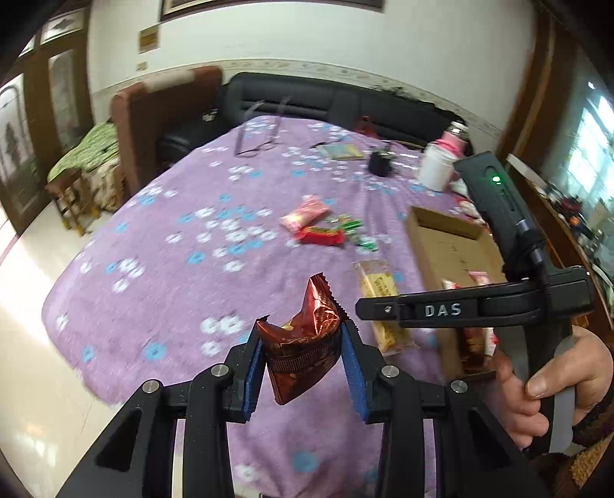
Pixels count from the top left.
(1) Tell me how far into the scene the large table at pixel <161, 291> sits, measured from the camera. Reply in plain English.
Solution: I'd say 0.251 meters.
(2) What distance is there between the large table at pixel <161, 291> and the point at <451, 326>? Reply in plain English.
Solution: 0.292 meters
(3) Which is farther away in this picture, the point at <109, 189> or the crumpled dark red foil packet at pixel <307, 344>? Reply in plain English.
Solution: The point at <109, 189> is deeper.
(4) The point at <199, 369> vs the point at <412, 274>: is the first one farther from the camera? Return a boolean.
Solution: false
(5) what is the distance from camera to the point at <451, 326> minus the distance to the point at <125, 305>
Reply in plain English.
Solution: About -0.125 meters.
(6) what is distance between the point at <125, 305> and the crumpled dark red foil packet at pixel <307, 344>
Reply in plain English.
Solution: roughly 0.253 meters
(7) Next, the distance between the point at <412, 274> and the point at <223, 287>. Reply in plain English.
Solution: I get 0.266 meters.
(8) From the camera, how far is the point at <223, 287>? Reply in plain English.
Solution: Looks like 0.274 meters.
